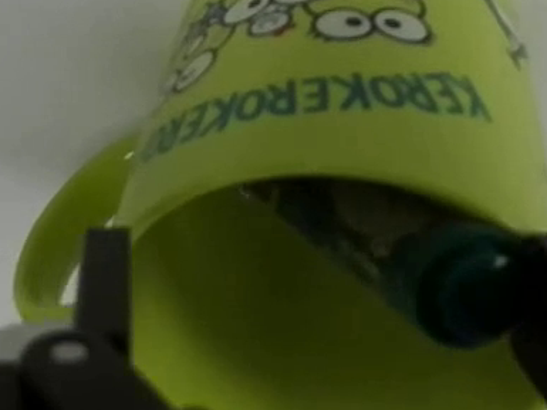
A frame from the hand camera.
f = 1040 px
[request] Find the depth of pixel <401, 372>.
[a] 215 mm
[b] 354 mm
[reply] [a] 215 mm
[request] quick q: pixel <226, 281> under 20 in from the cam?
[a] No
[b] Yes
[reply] [b] Yes
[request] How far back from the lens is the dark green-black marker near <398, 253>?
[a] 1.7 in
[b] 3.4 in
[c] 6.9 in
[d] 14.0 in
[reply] [c] 6.9 in
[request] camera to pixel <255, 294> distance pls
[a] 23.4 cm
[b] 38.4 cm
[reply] [a] 23.4 cm
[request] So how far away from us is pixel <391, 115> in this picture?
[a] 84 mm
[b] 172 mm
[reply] [b] 172 mm
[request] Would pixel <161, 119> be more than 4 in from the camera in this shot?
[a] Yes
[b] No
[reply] [a] Yes
